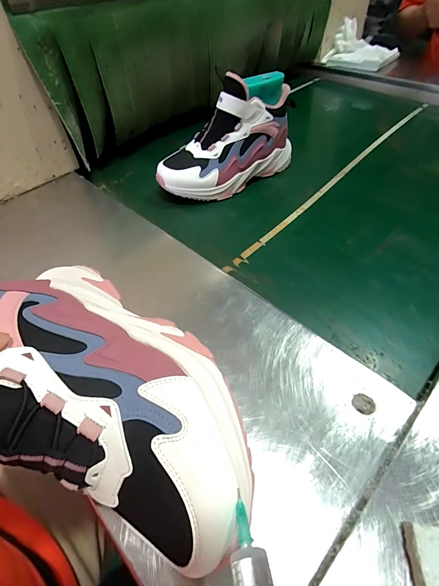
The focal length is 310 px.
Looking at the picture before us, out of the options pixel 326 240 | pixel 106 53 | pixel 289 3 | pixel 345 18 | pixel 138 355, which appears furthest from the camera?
pixel 345 18

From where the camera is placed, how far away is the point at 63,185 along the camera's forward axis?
1.744 feet

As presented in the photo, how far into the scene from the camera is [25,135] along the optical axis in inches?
19.06

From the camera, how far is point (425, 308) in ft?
1.20

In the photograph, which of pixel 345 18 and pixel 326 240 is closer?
pixel 326 240

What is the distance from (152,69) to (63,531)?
0.73 meters

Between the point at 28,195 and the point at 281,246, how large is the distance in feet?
1.41

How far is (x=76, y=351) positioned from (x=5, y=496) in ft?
1.06

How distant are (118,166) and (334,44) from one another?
0.75 meters

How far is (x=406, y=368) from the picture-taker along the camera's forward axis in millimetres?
318

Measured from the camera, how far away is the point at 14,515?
35.9 cm

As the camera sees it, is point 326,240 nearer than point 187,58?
Yes

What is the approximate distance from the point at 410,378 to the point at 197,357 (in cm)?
23.7

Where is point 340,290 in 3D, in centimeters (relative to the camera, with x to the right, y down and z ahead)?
(15.4, -0.4, 39.3)

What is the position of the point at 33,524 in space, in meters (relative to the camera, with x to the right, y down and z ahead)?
(-0.214, 0.266, 0.355)

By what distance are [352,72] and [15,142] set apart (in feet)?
2.82

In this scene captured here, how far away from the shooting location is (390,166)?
0.61 m

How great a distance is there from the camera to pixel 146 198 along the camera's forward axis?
54.4 centimetres

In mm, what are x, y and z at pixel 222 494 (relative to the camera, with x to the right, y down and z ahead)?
(2, 103, 157)

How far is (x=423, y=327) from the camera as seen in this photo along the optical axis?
347 mm

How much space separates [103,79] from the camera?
0.53 metres

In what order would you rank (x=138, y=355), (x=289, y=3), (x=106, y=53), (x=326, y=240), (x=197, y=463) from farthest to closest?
(x=289, y=3)
(x=106, y=53)
(x=326, y=240)
(x=138, y=355)
(x=197, y=463)

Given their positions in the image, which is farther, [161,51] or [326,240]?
[161,51]
